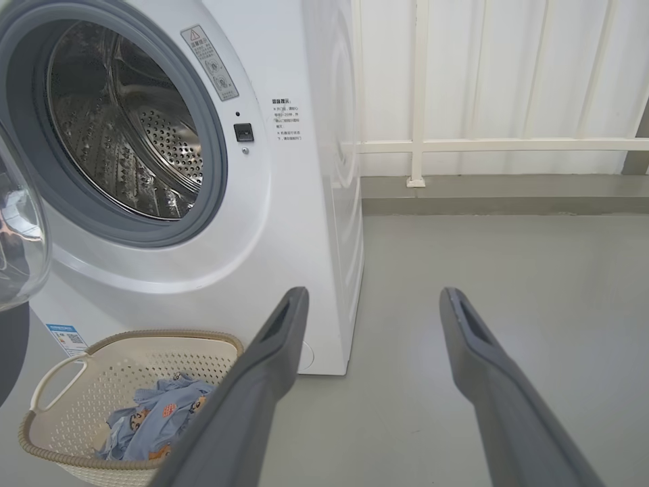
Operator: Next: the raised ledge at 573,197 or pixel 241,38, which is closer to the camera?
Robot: pixel 241,38
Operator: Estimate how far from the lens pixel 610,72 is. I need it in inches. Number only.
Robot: 37.6
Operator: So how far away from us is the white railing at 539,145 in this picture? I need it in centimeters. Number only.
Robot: 105.0
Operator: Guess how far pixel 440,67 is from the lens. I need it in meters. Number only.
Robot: 1.049
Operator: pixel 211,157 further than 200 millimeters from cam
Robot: Yes.
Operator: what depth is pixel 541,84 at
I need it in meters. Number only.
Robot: 0.990
